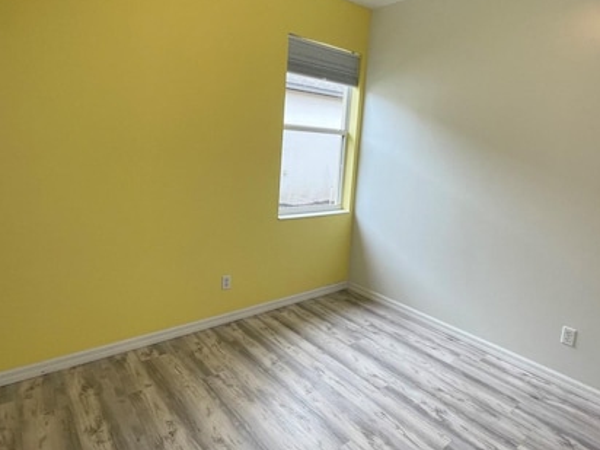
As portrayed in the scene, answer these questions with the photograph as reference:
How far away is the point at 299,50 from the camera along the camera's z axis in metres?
2.85

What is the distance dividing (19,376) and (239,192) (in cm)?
163

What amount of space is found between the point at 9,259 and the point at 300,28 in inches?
94.6

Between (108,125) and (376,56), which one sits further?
(376,56)

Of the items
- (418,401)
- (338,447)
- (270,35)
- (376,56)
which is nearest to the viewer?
(338,447)

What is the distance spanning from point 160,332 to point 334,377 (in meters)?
1.18

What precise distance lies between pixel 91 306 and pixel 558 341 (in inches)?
113

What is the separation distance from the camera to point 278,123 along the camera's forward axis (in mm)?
2832

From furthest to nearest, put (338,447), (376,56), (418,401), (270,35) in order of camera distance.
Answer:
(376,56), (270,35), (418,401), (338,447)

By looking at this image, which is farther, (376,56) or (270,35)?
(376,56)

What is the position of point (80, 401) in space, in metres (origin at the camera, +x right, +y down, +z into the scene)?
(-1.11, 0.89, 1.99)

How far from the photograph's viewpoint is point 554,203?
2306mm

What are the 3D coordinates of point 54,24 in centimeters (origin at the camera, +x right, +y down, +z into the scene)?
(-124, -103, 185)

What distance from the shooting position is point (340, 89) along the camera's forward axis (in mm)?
3317

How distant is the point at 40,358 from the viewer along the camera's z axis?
215 cm

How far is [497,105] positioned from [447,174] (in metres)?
0.58

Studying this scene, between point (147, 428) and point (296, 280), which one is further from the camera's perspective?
point (296, 280)

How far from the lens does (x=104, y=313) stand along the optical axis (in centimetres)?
232

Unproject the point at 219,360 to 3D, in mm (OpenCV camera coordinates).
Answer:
(-501, 831, 2410)

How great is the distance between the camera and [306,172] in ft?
10.7

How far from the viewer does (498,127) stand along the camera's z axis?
2.49 metres

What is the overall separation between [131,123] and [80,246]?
77 centimetres

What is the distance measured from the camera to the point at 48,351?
7.13 ft
